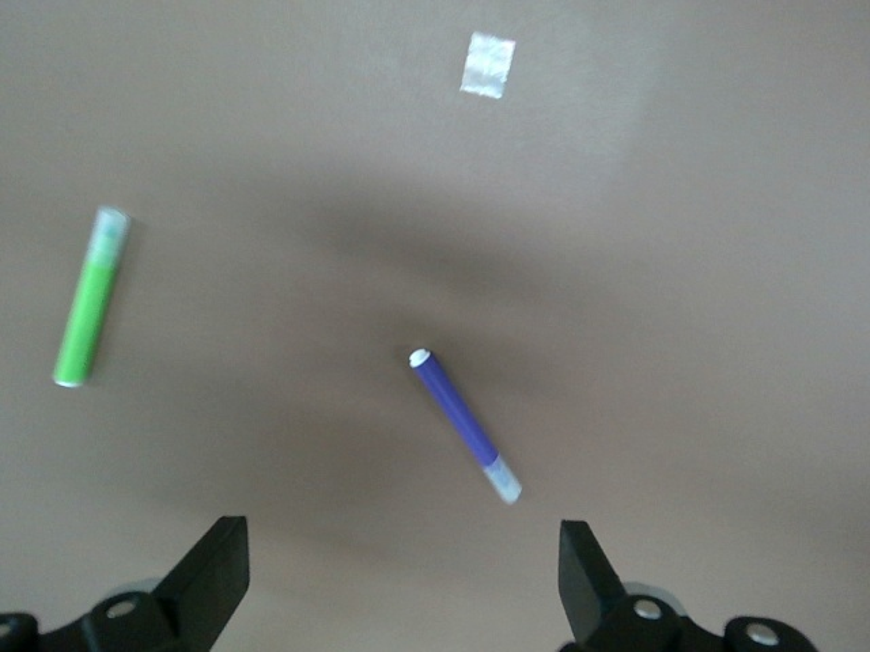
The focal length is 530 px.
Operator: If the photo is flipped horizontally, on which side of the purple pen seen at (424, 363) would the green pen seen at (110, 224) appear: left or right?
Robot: Right.
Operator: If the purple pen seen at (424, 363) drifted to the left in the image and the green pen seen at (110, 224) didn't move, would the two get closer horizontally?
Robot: Yes.
